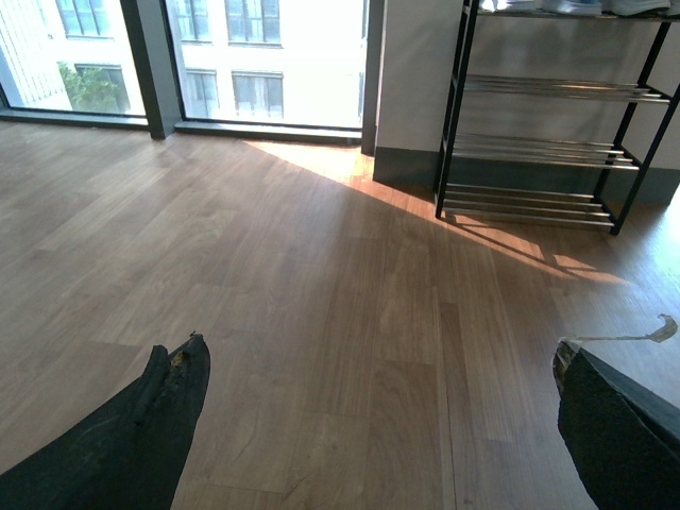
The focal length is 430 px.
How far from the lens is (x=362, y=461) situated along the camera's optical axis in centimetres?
60.4

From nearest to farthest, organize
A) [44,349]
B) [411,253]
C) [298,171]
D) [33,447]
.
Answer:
1. [33,447]
2. [44,349]
3. [411,253]
4. [298,171]

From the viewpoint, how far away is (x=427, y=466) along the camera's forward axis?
23.50 inches

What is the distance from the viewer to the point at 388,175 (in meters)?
1.375

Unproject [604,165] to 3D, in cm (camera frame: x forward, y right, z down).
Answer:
(120.0, 75.5, -27.4)

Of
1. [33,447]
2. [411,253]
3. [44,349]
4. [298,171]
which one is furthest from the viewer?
[298,171]

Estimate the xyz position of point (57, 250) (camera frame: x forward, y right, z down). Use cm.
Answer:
(103.8, -69.6, -2.7)

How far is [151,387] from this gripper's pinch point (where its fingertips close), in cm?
5.0

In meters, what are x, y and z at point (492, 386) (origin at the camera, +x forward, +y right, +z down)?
(0.710, 0.257, 0.211)

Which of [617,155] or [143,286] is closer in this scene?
[143,286]

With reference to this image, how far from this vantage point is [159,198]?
1.282 m

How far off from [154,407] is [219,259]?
0.968 m

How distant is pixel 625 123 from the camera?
117.0cm

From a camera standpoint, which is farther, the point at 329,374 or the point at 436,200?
the point at 436,200

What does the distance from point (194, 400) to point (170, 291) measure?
2.898 ft

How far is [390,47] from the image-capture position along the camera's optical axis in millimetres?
1169

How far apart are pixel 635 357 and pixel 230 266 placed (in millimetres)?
842

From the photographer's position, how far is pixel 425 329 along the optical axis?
32.17 inches

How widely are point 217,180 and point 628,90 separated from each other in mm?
1201

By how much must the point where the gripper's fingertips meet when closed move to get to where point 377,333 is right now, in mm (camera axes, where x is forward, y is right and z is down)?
(709, 64, 116)

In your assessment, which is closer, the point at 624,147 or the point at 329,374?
the point at 329,374

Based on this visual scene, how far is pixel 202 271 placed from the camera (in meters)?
0.971

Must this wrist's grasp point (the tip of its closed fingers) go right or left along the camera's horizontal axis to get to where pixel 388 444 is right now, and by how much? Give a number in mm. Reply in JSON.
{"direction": "right", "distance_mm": 63}

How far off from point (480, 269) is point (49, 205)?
4.009 feet

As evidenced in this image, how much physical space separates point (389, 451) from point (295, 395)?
0.566 ft

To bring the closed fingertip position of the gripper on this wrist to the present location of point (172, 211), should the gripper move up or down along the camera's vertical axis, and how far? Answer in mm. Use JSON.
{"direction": "up", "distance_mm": 162}

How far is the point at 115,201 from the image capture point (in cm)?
125.9
